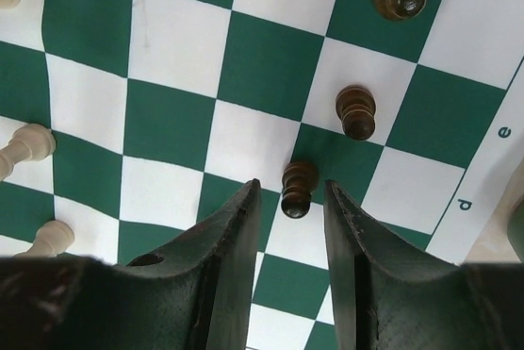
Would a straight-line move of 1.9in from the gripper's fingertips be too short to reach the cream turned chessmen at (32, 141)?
yes
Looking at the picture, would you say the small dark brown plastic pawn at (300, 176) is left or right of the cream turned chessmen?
right
